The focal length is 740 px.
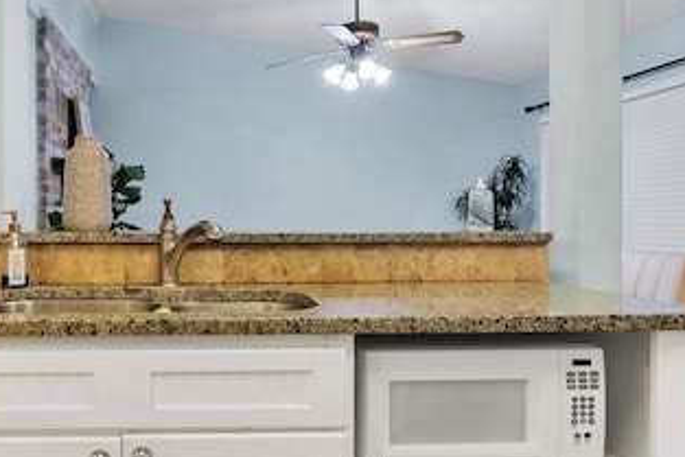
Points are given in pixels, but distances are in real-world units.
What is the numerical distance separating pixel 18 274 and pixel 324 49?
472cm

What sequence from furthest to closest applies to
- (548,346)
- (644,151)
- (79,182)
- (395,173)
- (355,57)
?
(395,173), (644,151), (355,57), (79,182), (548,346)

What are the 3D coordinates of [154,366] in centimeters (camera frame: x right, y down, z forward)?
(-35, 25, 131)

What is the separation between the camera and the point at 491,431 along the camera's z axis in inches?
58.3

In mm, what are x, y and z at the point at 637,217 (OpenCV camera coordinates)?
(2030, -73, 5620)

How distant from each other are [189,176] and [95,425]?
4.74 m

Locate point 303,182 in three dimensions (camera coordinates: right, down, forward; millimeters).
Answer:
(-352, -386, 6238)

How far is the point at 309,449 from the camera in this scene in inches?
53.9

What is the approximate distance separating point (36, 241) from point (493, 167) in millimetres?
5507

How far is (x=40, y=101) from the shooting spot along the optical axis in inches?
136

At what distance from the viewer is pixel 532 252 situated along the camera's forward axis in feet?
7.29

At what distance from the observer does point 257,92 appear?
610 cm

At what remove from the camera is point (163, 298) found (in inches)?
72.8

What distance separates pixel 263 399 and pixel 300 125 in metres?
5.01

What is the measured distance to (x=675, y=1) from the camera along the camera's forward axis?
15.6 ft

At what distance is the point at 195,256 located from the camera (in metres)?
2.01

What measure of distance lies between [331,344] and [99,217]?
976mm

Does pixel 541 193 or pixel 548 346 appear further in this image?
pixel 541 193

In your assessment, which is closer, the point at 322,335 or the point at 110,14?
the point at 322,335

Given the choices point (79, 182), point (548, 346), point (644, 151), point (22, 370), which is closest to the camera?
point (22, 370)

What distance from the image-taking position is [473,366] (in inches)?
57.4

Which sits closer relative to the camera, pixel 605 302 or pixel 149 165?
pixel 605 302

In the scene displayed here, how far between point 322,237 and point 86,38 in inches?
146
